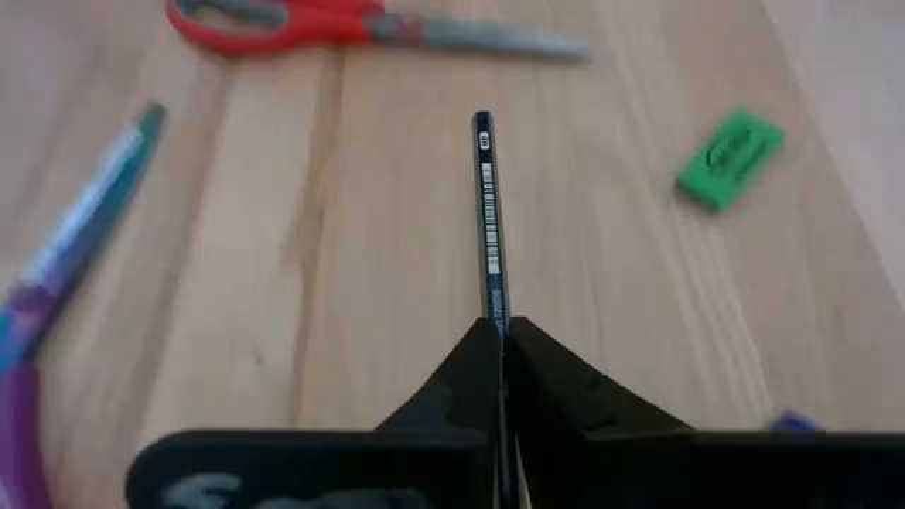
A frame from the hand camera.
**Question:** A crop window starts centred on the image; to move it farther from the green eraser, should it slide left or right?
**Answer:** left

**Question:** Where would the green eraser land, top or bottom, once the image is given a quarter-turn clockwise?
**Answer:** bottom

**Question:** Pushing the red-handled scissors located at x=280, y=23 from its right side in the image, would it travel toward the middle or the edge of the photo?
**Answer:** the edge

